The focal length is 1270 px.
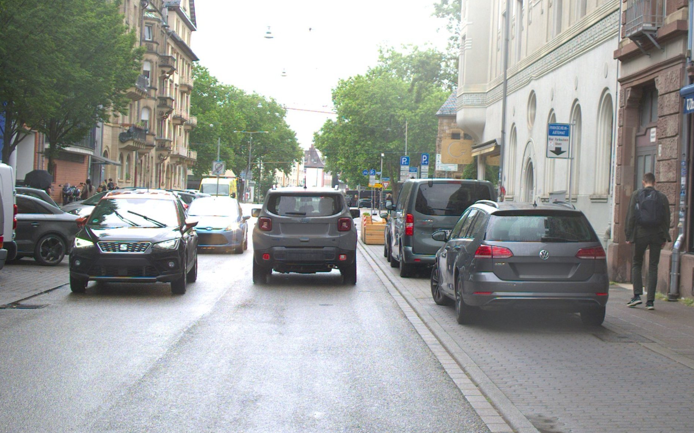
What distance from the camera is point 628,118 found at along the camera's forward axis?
76.8 ft

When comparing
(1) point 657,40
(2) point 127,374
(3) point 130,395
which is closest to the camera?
(3) point 130,395

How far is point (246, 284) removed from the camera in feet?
69.4

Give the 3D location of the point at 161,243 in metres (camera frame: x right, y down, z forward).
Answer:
(-2.76, 0.40, 18.88)

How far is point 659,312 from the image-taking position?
1736cm

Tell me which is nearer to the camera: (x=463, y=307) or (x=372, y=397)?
(x=372, y=397)

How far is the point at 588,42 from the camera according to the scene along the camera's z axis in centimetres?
2790

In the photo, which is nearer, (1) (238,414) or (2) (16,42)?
(1) (238,414)

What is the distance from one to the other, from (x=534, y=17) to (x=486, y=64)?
7.56m

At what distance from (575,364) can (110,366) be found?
4209 millimetres

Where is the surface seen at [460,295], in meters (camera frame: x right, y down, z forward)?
(1.43, 1.00, 15.94)

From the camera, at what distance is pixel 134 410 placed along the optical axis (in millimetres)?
8925

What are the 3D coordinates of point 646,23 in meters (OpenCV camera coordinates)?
(4.89, -3.14, 20.68)

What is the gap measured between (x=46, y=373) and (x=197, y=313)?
5.65 m

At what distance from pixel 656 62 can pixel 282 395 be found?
541 inches

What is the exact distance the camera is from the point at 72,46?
41.4 metres

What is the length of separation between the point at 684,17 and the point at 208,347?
34.7 feet

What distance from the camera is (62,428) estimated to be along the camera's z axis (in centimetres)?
818

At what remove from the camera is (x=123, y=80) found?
4356 centimetres

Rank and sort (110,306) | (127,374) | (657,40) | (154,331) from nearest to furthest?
(127,374)
(154,331)
(110,306)
(657,40)

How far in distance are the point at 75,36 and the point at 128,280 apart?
57.9ft

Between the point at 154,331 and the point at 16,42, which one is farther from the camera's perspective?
the point at 16,42

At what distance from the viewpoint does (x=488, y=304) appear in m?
14.3
